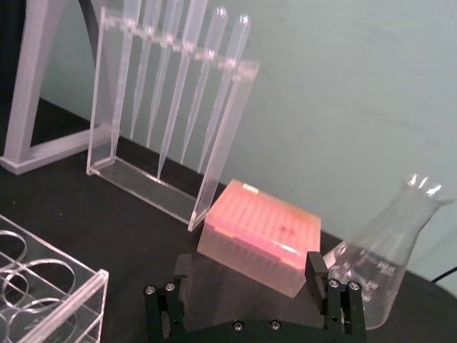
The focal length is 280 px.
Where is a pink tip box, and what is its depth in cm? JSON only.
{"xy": [260, 236], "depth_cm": 26.6}
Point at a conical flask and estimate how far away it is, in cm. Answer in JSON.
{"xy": [385, 265], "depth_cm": 25.2}
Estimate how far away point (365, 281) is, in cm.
25.8
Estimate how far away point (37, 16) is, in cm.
26.5
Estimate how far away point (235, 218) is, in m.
0.28
